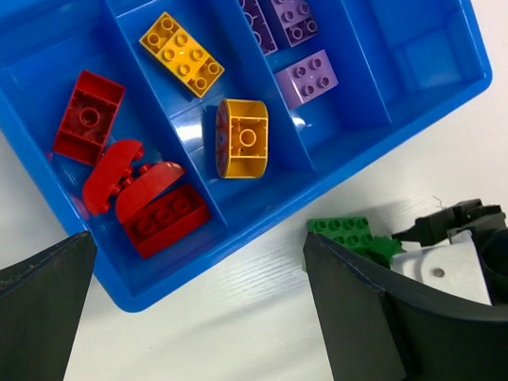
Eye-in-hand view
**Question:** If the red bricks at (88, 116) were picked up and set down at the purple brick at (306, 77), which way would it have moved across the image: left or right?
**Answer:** right

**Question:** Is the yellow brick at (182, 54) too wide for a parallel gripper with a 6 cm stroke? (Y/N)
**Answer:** N

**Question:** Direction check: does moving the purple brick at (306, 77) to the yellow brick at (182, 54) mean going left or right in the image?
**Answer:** left

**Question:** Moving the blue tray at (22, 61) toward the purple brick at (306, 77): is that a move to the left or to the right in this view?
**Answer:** right

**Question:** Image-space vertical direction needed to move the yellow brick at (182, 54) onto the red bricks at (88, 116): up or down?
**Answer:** down

